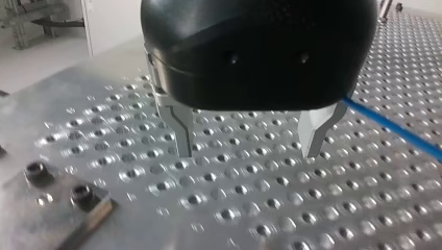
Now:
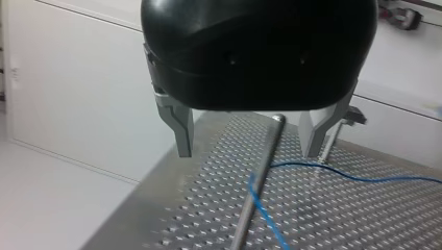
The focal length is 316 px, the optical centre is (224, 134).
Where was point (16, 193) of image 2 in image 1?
hidden
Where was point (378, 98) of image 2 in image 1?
out of view
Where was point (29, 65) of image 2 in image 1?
out of view
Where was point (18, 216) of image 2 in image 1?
hidden
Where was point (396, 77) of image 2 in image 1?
out of view
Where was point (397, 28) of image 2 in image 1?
out of view
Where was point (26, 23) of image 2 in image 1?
out of view
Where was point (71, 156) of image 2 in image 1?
hidden
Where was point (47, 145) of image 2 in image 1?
hidden
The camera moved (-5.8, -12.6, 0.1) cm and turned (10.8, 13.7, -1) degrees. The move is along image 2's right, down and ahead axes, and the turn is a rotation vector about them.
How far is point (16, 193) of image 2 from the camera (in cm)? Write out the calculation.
Same point in image 1: hidden, so can't triangulate
Depth by eye ≈ 125.6 cm
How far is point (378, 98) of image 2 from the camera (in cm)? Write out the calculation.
Same point in image 1: out of view, so can't triangulate
Depth by eye ≈ 111.7 cm
